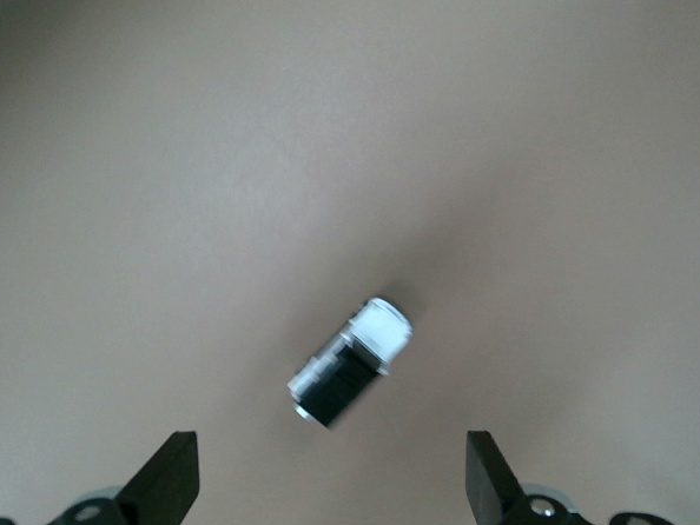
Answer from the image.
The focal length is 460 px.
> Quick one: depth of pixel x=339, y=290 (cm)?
Approx. 44.6 cm
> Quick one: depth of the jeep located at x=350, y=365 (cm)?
Approx. 41.0 cm
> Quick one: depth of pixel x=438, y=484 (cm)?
Approx. 48.0 cm
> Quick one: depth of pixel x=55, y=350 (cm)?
Approx. 42.7 cm
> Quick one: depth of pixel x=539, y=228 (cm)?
Approx. 45.6 cm
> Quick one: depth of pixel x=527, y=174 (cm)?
Approx. 44.9 cm
